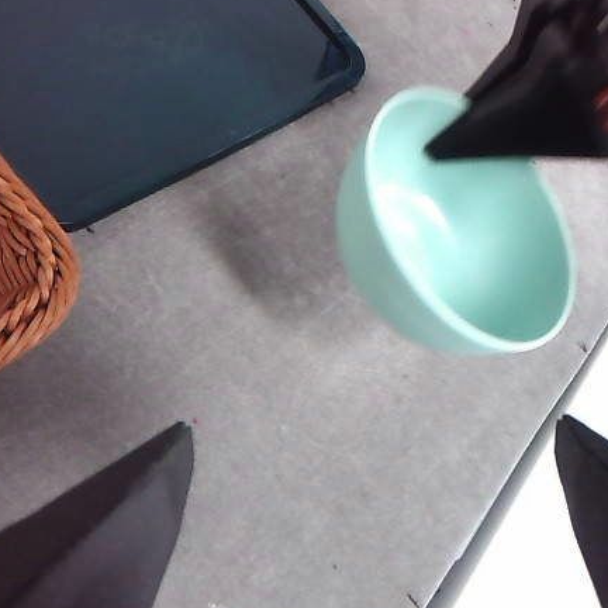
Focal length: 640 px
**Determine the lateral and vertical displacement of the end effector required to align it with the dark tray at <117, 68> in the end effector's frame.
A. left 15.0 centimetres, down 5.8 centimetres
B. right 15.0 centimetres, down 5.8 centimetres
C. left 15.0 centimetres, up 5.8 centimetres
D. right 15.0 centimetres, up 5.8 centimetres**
C. left 15.0 centimetres, up 5.8 centimetres

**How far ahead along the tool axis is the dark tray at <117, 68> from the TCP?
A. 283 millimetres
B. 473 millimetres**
A. 283 millimetres

